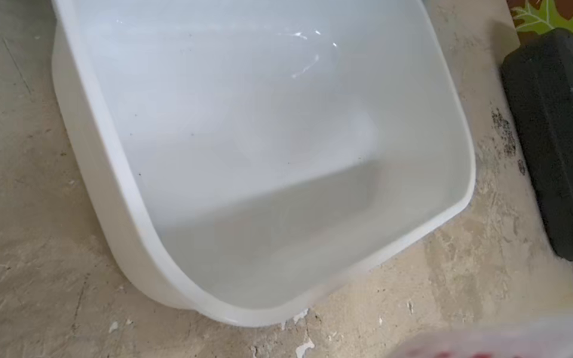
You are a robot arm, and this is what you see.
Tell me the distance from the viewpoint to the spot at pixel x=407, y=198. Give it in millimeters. 294mm.
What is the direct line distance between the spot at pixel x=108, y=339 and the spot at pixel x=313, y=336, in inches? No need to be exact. 5in.
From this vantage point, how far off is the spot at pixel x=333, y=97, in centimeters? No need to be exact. 31cm.
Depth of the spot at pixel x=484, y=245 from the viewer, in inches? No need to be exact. 16in.
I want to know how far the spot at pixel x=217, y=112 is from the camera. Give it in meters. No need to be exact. 0.24m.
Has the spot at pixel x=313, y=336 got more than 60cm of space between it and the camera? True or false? False.
